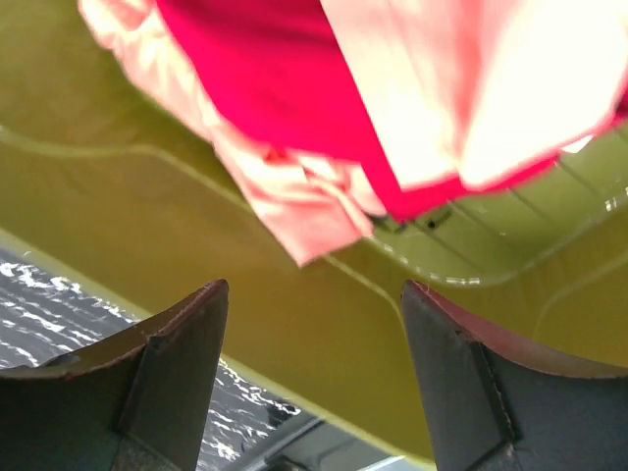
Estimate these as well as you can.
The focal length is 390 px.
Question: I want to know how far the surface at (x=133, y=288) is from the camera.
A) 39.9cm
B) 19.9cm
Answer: B)

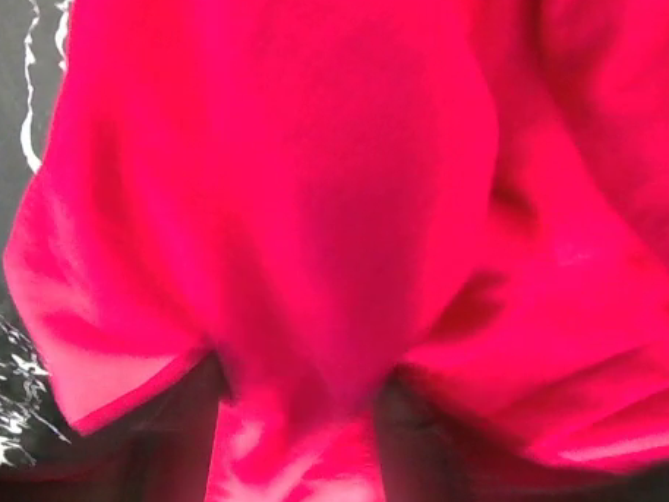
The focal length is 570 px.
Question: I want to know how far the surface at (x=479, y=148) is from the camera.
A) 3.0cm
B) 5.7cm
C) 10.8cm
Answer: C)

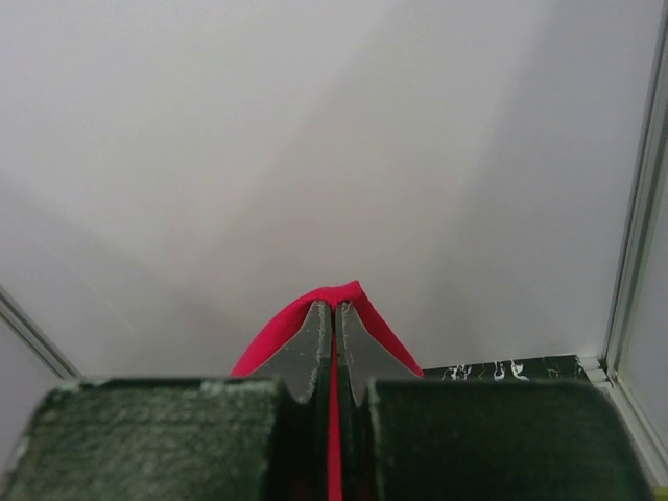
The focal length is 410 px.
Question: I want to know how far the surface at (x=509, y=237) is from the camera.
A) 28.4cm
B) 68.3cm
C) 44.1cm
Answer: B)

